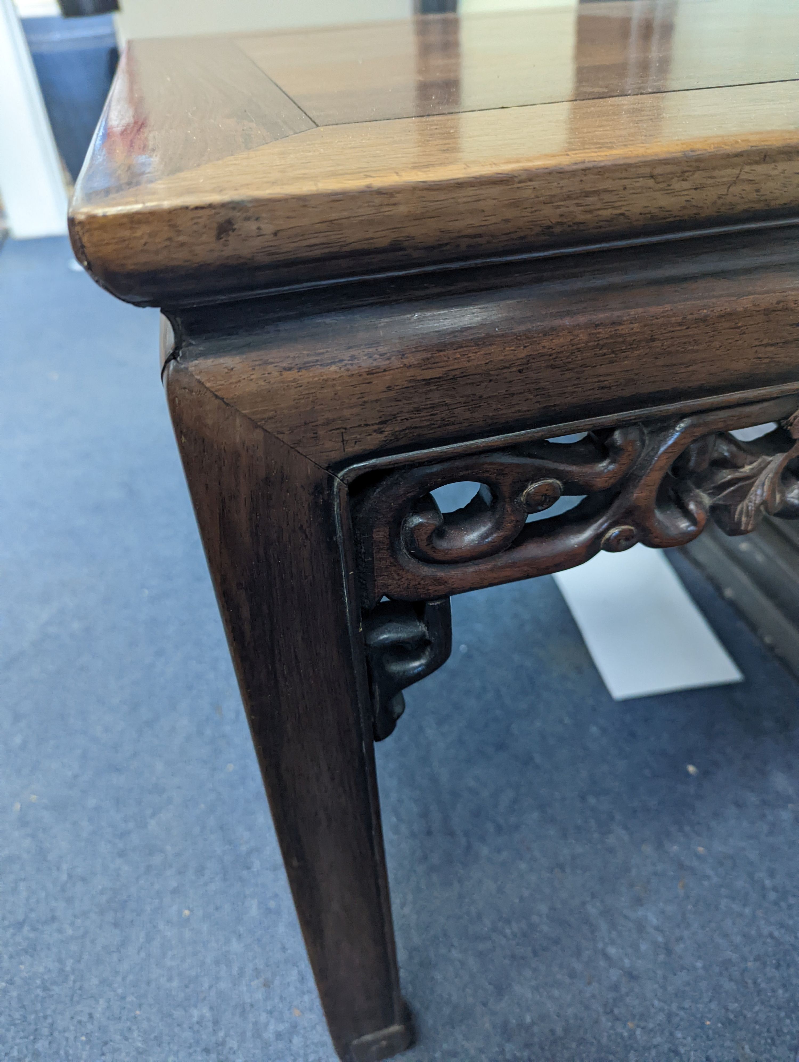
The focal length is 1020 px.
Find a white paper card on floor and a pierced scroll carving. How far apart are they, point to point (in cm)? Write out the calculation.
White paper card on floor: pixel (644, 626), depth ≈ 91.9 cm
Pierced scroll carving: pixel (402, 653), depth ≈ 50.5 cm
Difference across the image ≈ 22.1 cm
Depth difference = 91.9 - 50.5 = 41.4 cm
Total distance = √(difference across the image² + depth difference²) = √(22.1² + 41.4²) = 46.9 cm
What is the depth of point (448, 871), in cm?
72.9
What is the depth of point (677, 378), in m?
0.438
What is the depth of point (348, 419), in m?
0.413
